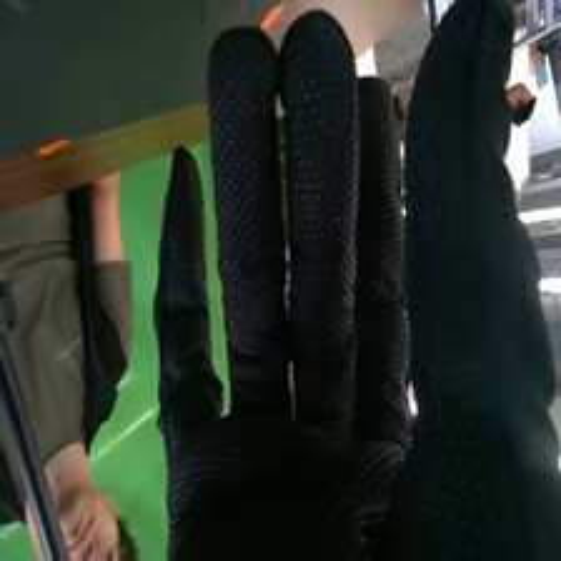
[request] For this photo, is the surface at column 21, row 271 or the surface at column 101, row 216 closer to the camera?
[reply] the surface at column 21, row 271
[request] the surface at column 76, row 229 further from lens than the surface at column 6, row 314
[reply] yes
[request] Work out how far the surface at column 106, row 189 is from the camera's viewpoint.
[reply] 0.698 m
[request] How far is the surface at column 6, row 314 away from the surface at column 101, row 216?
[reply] 0.406 m
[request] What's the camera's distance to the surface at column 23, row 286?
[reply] 0.605 m
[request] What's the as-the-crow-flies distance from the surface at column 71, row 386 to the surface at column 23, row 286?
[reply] 0.160 m
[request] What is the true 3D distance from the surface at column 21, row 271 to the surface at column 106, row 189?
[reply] 0.195 m
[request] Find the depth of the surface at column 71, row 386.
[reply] 0.670 m
